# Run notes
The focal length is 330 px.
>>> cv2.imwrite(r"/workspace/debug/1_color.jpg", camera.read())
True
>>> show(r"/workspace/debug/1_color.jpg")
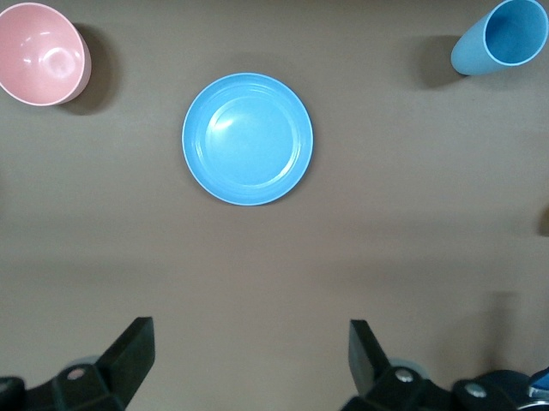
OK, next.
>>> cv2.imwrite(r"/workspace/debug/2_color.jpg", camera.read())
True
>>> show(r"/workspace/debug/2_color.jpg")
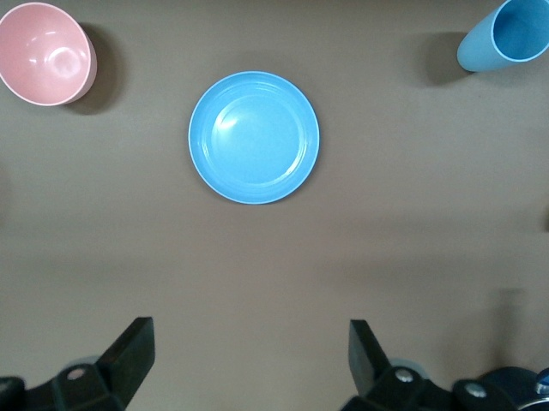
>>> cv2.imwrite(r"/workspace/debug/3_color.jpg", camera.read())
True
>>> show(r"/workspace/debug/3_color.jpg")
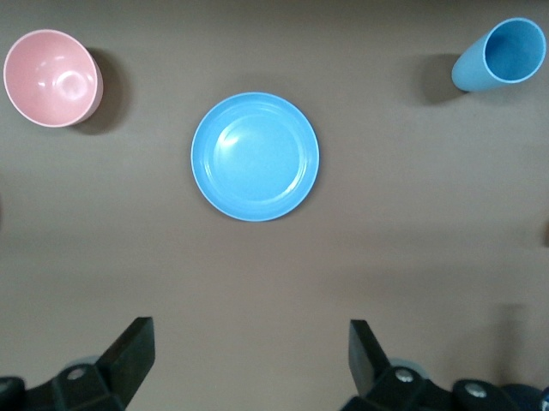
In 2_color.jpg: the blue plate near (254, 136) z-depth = 519 millimeters
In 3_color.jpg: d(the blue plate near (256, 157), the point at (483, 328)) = 488 millimeters
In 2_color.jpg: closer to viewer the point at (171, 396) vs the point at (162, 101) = the point at (162, 101)
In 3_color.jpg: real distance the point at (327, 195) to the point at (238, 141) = 167 millimeters
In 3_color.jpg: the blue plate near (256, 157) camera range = 532 millimeters
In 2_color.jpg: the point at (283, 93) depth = 503 millimeters
